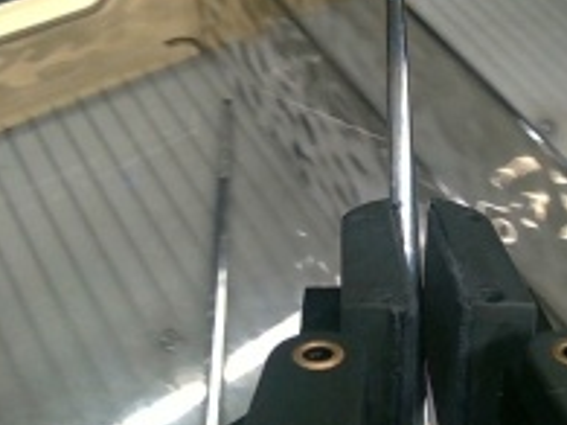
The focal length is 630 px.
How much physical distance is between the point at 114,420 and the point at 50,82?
0.141 metres

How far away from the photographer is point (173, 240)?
0.240 metres

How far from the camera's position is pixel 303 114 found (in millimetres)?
224

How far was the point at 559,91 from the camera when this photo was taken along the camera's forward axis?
11.36 inches

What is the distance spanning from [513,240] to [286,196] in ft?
0.292

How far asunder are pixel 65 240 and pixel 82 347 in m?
0.043

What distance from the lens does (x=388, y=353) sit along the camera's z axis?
3.04 inches

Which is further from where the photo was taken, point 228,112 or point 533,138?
point 228,112

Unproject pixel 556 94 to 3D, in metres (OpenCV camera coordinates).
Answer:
(0.130, -0.056, 0.288)

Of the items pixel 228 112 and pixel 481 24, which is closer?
pixel 228 112

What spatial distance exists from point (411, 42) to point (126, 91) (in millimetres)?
127

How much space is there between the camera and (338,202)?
233 millimetres

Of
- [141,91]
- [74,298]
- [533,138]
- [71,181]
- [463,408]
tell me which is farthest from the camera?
[141,91]

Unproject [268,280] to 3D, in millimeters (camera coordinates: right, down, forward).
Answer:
(-5, 25, 232)

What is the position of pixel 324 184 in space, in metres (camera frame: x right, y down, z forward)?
(0.016, -0.010, 0.237)

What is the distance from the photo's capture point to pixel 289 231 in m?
0.243

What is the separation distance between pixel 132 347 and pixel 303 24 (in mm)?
120

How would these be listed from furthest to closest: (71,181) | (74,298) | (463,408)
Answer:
(71,181) → (74,298) → (463,408)

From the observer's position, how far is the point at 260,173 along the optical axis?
25.6cm

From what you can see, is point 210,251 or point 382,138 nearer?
point 382,138

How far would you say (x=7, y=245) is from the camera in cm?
23.7

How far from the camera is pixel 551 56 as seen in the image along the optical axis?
301mm

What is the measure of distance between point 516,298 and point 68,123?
0.229 m
